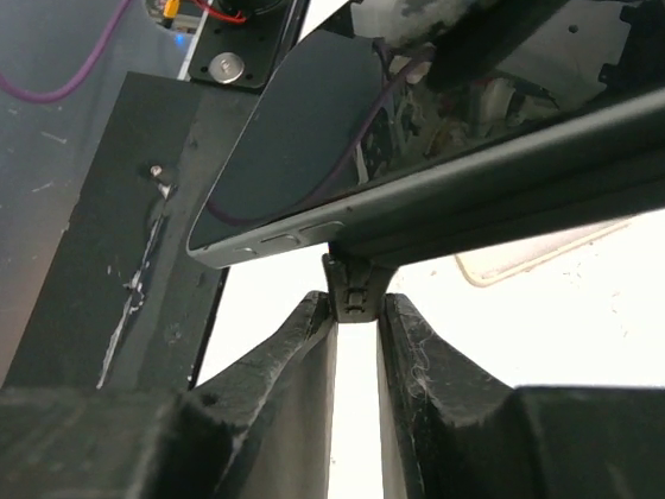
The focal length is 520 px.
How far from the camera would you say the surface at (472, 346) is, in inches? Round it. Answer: 14in
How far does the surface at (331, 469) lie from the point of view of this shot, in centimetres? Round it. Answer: 35cm
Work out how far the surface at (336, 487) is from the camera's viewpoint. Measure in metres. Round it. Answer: 0.35m
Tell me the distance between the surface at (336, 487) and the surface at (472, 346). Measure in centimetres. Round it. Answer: 13cm
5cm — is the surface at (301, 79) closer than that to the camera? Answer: no
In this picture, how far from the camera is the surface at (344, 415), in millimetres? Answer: 362mm
